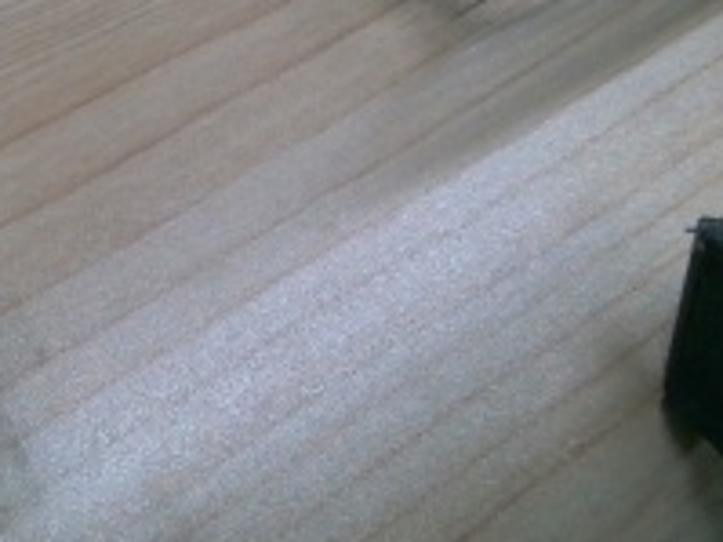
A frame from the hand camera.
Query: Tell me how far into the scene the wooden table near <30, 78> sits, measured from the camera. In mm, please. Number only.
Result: 109
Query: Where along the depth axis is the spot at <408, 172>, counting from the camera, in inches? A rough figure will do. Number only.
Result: 5
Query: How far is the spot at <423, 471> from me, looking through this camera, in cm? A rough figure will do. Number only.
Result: 10
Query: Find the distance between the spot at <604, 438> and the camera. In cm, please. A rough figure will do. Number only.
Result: 10
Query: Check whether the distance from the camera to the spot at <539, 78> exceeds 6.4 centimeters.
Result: yes
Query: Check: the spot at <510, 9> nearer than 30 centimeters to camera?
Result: yes
